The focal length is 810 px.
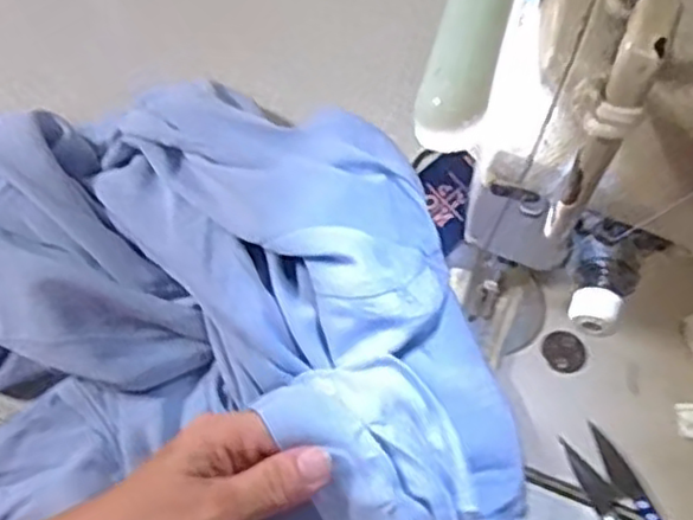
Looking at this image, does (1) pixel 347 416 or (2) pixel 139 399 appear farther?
(2) pixel 139 399

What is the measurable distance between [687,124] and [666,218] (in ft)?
0.129

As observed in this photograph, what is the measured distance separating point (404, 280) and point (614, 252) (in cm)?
11.5

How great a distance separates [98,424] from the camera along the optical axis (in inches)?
15.29

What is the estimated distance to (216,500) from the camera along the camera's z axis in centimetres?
32.1

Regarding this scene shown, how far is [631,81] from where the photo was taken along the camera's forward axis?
0.758 ft

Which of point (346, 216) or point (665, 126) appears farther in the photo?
point (346, 216)

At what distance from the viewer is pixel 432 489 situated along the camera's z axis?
0.348 meters

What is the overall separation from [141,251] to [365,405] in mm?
137

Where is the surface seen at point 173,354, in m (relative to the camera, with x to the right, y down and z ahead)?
(-0.084, 0.046, 0.391)

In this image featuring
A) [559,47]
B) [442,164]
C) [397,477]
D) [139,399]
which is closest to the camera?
[559,47]

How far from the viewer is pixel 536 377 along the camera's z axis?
0.436 m

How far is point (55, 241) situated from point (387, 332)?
16.5 centimetres

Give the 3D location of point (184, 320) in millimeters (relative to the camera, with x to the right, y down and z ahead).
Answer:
(-78, 29, 387)

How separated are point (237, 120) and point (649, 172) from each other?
21.2cm

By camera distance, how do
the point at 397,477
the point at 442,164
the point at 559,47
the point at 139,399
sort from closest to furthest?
1. the point at 559,47
2. the point at 397,477
3. the point at 139,399
4. the point at 442,164

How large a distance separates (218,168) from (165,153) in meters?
0.039

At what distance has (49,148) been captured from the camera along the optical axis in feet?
1.355

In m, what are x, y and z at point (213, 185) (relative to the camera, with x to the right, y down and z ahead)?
(-0.066, -0.037, 0.402)

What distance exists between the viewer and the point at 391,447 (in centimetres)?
34.9

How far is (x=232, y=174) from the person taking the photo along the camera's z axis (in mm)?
396

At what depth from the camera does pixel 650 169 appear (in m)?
0.278

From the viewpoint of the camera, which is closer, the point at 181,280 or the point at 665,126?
the point at 665,126
